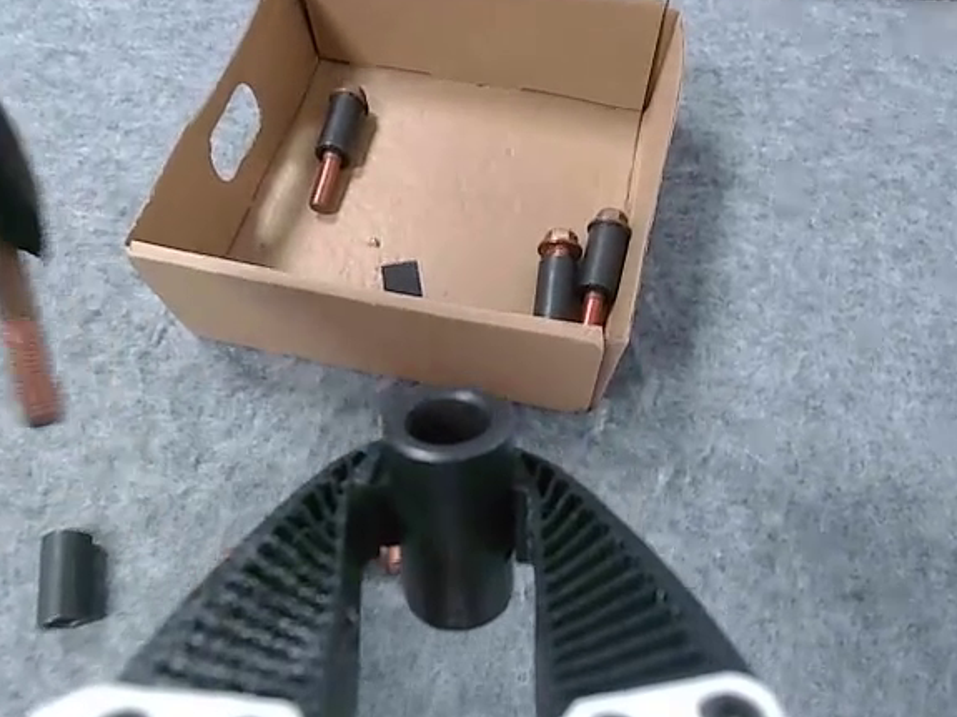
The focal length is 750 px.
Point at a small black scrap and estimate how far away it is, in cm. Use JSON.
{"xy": [401, 275], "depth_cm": 34.9}
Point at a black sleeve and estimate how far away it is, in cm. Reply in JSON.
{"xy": [450, 524], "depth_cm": 11.9}
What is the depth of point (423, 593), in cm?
13.0
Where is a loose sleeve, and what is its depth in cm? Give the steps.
Pixel: (72, 578)
Opposite edges: (73, 529), (73, 626)
Span in the image = 626 - 529 = 97 px
Real span ≈ 3.6 cm
Distance = focal length × real span / span in the image = 750 × 3.6 / 97 = 27.8 cm
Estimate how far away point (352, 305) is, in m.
0.274
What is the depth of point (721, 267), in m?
0.352
